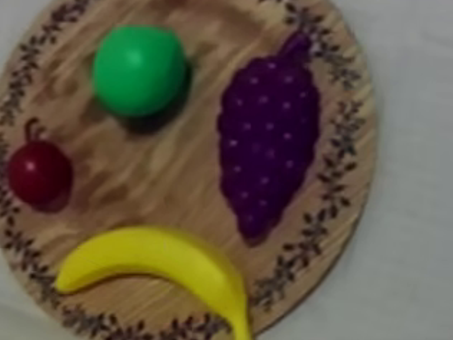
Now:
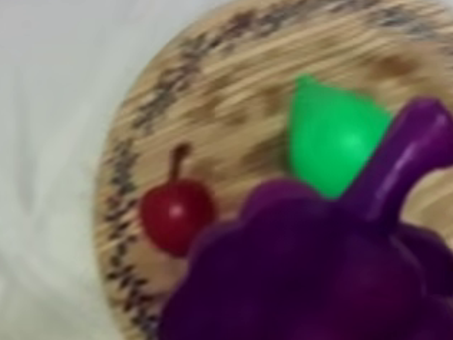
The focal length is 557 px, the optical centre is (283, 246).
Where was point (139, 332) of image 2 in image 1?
[37, 284]
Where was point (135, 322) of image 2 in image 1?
[32, 277]
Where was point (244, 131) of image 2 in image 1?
[77, 95]
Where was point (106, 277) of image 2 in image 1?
[5, 248]
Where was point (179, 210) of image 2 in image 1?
[33, 164]
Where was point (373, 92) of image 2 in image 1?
[165, 26]
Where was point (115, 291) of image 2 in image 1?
[13, 257]
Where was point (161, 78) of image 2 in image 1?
[11, 80]
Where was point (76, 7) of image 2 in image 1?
out of view
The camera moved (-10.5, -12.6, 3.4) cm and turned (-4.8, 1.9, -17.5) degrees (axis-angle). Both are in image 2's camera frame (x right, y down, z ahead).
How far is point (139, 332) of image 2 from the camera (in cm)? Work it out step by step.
In image 1: (37, 284)
Lens distortion: too large to triangulate
Depth ≈ 37.4 cm
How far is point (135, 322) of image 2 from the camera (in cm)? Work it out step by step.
In image 1: (32, 277)
Lens distortion: too large to triangulate
Depth ≈ 37.5 cm
